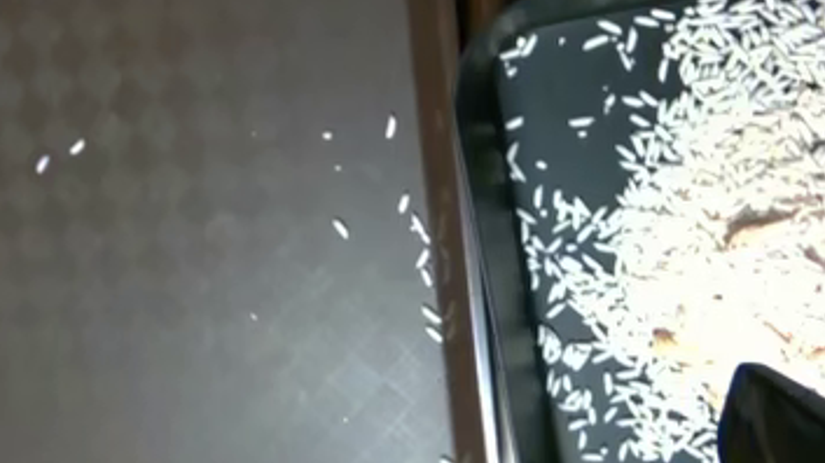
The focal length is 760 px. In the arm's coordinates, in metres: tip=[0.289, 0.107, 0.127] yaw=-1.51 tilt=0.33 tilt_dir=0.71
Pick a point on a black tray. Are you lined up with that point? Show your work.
Black tray: at (520, 319)
Going straight down, the gripper lands at: (433, 195)
Offset right in the image ~ 0.027 m
Offset up in the image ~ -0.036 m
Image right, in the arm's axes = (cos(yaw), sin(yaw)) = (cos(-1.51), sin(-1.51)) = (0.061, -0.998)
Image up, in the arm's axes = (-sin(yaw), cos(yaw)) = (0.998, 0.061)
Move = offset right * image right + offset up * image up = 0.027 * (0.061, -0.998) + (-0.036) * (0.998, 0.061) = (-0.034, -0.029) m
New position = tip + move = (0.289, 0.107) + (-0.034, -0.029) = (0.255, 0.078) m
Distance to move = sqrt((-0.034)**2 + (-0.029)**2) = 0.045 m
Lined up (within 0.02 m)? 0.045 >= 0.02, so no
